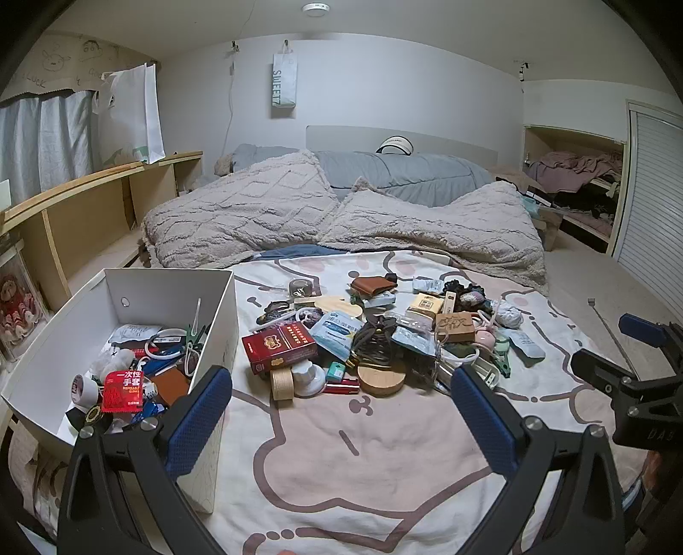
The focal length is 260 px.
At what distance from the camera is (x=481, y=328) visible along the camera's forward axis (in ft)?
1.259

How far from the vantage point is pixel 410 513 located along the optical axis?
178 millimetres

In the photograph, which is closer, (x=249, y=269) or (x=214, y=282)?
(x=214, y=282)

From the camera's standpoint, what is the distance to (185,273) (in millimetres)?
352

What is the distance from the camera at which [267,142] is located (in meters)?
1.140

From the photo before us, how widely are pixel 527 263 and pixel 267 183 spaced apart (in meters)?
0.819

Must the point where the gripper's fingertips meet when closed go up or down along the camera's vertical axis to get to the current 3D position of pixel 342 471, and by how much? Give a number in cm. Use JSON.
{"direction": "down", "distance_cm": 15.1}

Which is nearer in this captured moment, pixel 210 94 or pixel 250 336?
pixel 250 336

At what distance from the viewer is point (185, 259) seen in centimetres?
53.6

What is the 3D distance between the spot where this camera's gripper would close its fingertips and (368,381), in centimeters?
21.5

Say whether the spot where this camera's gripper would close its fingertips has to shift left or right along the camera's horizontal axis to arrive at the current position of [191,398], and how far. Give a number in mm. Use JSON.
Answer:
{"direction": "left", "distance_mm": 54}

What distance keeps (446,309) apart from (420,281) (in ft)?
0.430

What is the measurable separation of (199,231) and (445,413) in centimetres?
64.0

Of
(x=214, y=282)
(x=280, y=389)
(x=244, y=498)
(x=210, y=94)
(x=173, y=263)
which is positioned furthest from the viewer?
(x=210, y=94)

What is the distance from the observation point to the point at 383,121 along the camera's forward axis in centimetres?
113.8

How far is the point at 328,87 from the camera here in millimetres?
1015

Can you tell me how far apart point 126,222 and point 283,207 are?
0.772 meters

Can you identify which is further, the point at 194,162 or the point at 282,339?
the point at 194,162

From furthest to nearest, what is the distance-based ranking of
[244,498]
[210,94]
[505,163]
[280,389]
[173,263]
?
1. [505,163]
2. [210,94]
3. [173,263]
4. [280,389]
5. [244,498]

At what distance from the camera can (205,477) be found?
0.574 ft

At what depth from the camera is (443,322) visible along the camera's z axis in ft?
1.329

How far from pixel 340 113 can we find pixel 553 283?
119.5 cm

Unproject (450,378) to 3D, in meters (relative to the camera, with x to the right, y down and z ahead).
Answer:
(0.149, 0.115, 0.316)

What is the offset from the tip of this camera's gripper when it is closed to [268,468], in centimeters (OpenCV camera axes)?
(-7.2, 14.7, 9.0)

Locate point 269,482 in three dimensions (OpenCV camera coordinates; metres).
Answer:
(-0.070, 0.190, 0.206)

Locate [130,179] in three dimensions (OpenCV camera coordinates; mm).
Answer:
(-915, -500, 797)

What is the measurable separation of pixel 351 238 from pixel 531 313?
1.606 feet
